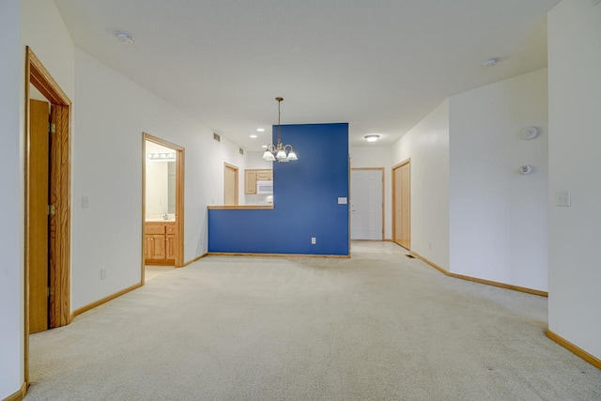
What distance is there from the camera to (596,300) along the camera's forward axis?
1.89 m

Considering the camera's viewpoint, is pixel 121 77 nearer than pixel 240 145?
Yes

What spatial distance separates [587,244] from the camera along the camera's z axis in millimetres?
1979

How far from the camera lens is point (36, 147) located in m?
2.44

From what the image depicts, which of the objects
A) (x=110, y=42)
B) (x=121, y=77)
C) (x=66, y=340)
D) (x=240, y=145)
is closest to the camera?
(x=66, y=340)

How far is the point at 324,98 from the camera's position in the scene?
13.9ft

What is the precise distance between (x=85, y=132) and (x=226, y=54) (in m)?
1.66

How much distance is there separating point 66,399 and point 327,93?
4014 mm

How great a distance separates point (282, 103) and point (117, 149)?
239 cm

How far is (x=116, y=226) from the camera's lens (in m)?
3.32

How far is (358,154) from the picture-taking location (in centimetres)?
800

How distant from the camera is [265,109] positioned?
4.76 m

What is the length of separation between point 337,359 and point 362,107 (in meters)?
3.87

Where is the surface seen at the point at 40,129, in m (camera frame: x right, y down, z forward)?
(-2.29, -0.63, 2.48)

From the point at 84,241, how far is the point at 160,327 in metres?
1.22

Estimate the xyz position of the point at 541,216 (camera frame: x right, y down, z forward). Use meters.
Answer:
(2.94, 0.20, 3.44)

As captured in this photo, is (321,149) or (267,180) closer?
(321,149)

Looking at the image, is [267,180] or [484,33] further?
[267,180]

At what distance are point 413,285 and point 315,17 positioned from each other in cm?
332

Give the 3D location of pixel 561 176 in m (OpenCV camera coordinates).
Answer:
(2.06, -0.19, 2.22)

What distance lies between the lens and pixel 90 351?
211 cm

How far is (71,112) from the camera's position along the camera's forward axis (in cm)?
266

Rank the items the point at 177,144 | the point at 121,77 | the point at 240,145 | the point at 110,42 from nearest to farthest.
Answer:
the point at 110,42 → the point at 121,77 → the point at 177,144 → the point at 240,145
